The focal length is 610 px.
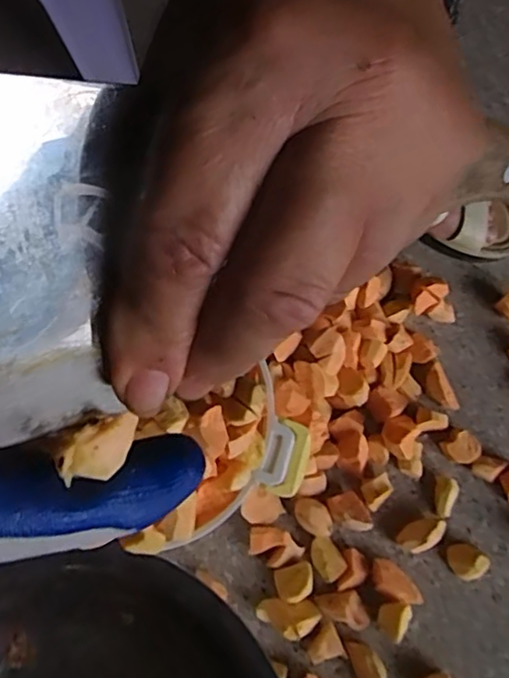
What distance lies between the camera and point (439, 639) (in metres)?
0.595

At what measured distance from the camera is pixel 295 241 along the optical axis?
104 mm

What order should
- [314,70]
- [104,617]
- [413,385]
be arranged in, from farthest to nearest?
[413,385]
[104,617]
[314,70]

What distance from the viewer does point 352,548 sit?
594mm

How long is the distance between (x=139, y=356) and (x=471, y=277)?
23.93 inches

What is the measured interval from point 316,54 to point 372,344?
522 mm

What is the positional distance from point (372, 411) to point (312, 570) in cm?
15.4

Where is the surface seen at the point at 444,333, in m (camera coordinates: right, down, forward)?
(0.196, -0.009, 0.658)

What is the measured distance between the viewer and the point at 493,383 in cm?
64.6

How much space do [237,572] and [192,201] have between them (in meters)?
0.544

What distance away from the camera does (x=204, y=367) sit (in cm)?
13.1

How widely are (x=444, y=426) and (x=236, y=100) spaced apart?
56.6 cm

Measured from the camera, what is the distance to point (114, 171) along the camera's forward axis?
0.114 m

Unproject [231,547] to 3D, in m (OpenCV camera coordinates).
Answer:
(-0.023, 0.190, 0.599)

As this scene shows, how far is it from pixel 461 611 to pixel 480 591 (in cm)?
2.5

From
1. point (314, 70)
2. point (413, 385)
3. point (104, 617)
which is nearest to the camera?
point (314, 70)

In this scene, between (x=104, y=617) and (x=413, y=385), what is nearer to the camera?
(x=104, y=617)

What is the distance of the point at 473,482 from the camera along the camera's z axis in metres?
0.626

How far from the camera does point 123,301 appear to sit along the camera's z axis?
0.394 feet

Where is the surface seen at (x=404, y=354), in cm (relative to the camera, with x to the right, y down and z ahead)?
(14.7, 1.3, 62.4)

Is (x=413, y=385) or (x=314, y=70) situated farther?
(x=413, y=385)

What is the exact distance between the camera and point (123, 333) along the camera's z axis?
0.403 ft
